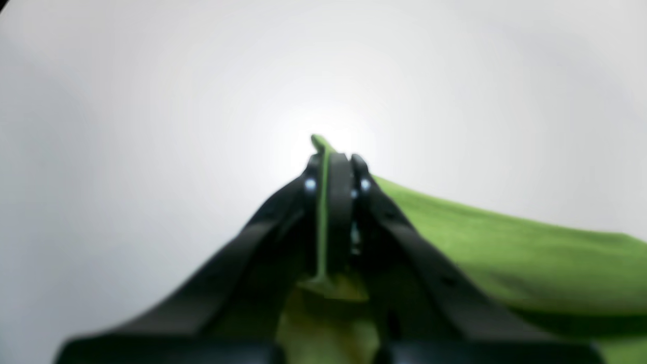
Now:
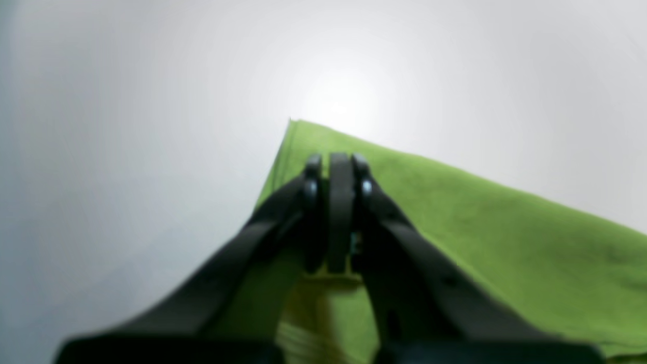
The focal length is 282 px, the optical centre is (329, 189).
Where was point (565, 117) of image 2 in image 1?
[513, 161]
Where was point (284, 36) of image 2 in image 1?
[218, 149]
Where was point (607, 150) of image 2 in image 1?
[568, 184]
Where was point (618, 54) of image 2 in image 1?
[547, 86]
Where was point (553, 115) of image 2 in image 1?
[501, 162]
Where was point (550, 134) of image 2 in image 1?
[504, 182]
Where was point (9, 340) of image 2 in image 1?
out of view
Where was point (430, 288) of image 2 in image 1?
on the gripper
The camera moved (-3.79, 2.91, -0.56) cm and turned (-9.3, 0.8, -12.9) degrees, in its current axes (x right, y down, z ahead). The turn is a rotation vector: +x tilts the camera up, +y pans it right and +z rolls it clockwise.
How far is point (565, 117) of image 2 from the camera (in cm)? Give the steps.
Same point in image 1: (513, 161)
Lens distortion: small
Without the rotation = (513, 161) rotated by (9.3, -0.8, 12.9) degrees = (517, 157)
Shift in x = 517 - 565 = -48 px
Pixels from centre = 517 - 329 = 188 px
Depth = (focal length · move right - pixels from centre · move ahead) / shift = (282 · (-3.79) - 188 · (-0.56)) / (-48) = (-1068.78 - (-105.28)) / (-48) = -963.5 / (-48) = 20.1 cm
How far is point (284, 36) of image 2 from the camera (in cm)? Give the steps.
Same point in image 1: (218, 149)
Lens distortion: small
Without the rotation = (218, 149) rotated by (9.3, -0.8, 12.9) degrees = (226, 75)
Shift in x = 226 - 284 = -58 px
Pixels from centre = 226 - 329 = -103 px
Depth = (focal length · move right - pixels from centre · move ahead) / shift = (282 · (-3.79) - (-103) · (-0.56)) / (-58) = (-1068.78 - 57.68) / (-58) = -1126.46 / (-58) = 19.4 cm
